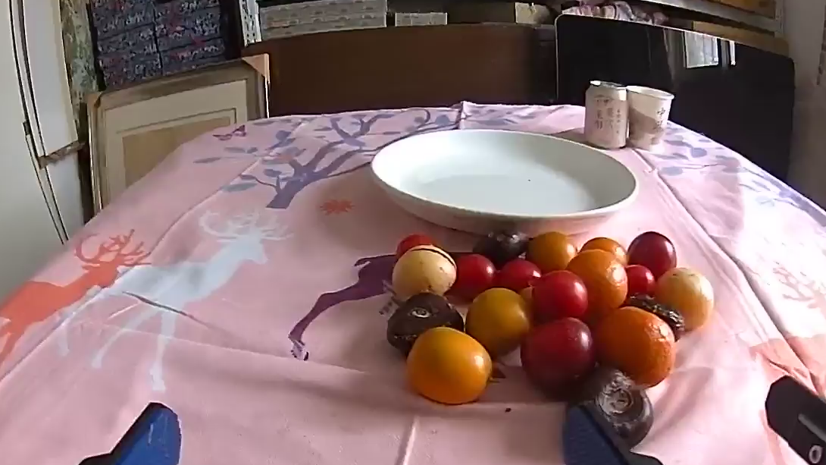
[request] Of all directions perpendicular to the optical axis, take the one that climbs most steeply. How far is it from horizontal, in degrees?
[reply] Approximately 65°
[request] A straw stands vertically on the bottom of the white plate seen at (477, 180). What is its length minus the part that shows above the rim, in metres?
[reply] Approximately 0.030 metres
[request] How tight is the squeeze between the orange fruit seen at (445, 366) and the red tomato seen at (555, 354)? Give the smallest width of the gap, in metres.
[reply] Approximately 0.017 metres
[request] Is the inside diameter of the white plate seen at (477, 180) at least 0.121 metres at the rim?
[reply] Yes
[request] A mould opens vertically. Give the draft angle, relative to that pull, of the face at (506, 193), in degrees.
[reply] Approximately 87°
